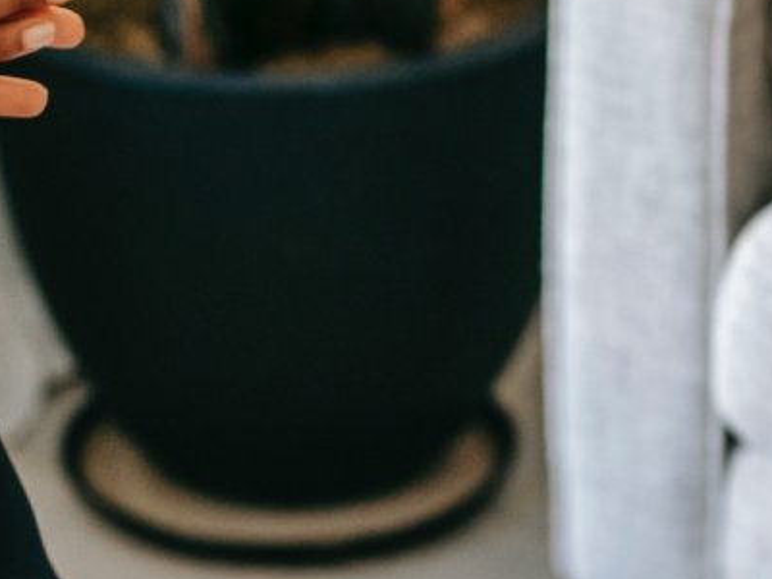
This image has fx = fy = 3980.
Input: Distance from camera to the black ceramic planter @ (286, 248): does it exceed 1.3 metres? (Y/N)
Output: Y
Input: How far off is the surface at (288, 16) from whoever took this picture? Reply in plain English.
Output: The surface at (288, 16) sits 2.81 metres from the camera.
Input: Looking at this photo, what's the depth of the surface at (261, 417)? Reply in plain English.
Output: Judging by eye, the surface at (261, 417) is 2.74 metres from the camera.
